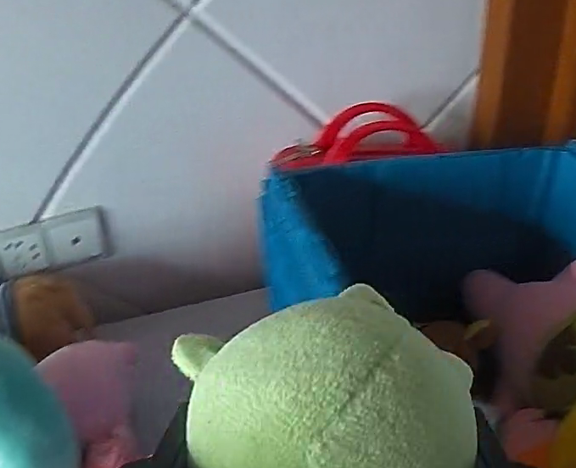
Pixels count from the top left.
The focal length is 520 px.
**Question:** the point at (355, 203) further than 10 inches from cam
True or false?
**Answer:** true

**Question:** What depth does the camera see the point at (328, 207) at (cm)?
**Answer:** 56.5 centimeters

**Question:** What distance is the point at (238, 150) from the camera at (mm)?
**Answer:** 769 millimeters

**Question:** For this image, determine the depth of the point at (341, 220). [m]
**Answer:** 0.576 meters

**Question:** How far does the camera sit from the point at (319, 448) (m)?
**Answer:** 0.086 meters

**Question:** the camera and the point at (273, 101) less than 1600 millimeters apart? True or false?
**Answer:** true

